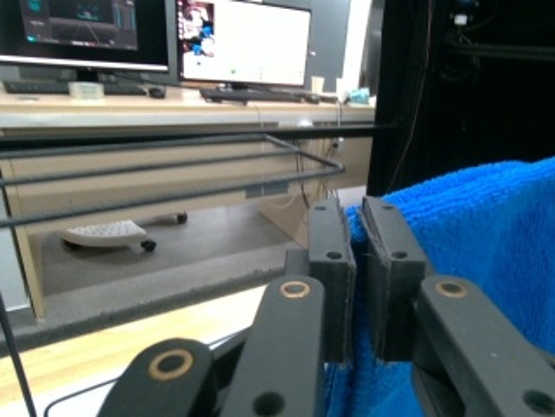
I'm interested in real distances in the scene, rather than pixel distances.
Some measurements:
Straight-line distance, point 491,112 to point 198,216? 1.62 meters
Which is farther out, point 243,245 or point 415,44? Point 243,245, I'd say.
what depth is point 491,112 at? 1.35 meters or so.
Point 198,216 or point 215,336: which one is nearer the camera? Point 215,336 is closer.
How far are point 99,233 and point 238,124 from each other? Somewhere around 0.84 meters.
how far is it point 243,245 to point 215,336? About 1.48 meters apart.
